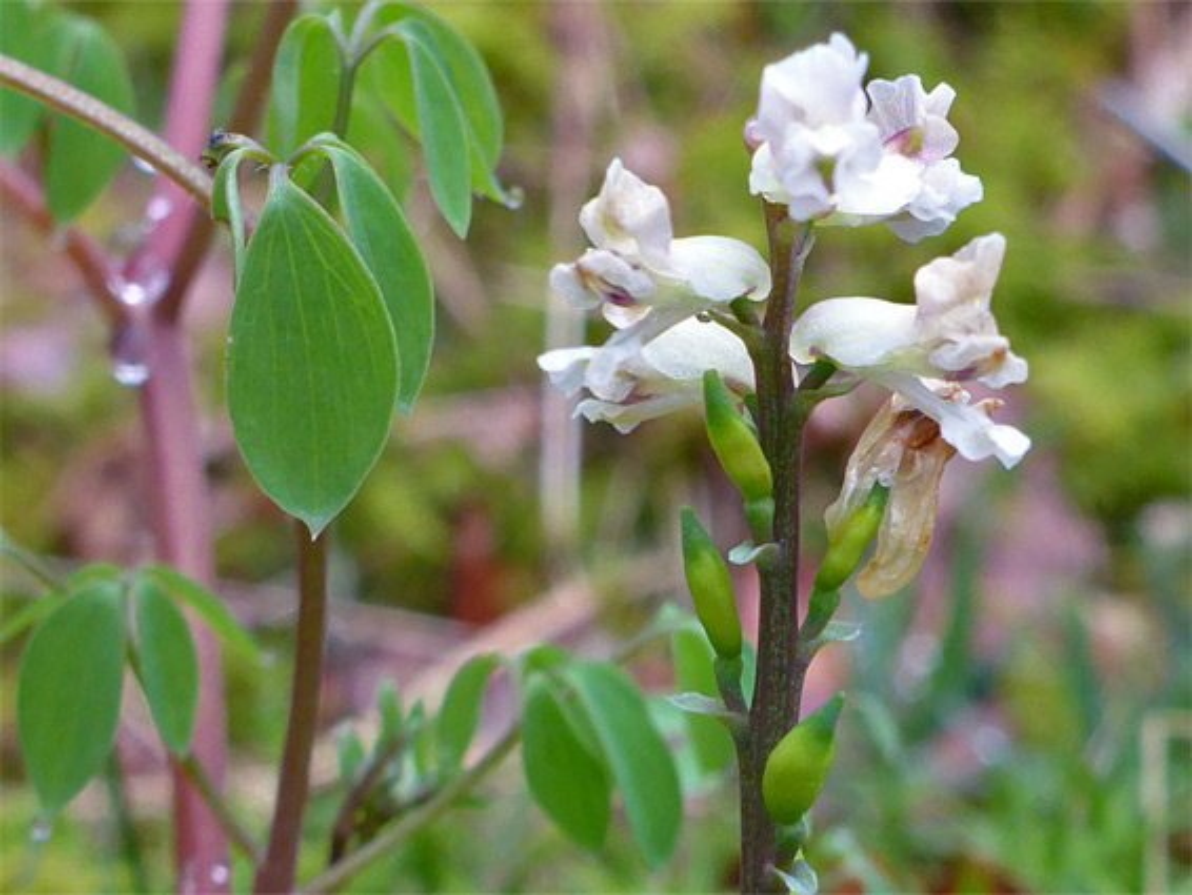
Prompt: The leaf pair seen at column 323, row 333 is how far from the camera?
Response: 17.0 cm

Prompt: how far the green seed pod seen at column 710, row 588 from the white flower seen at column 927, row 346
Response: 2.8 cm

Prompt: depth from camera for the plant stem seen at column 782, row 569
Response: 16.9 cm

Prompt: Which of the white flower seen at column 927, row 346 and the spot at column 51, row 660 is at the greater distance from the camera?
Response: the spot at column 51, row 660

